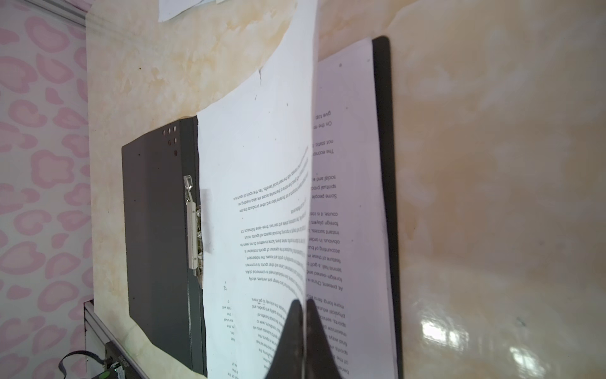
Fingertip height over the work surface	71 millimetres.
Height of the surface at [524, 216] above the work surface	0 millimetres.
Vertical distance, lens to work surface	148 millimetres.
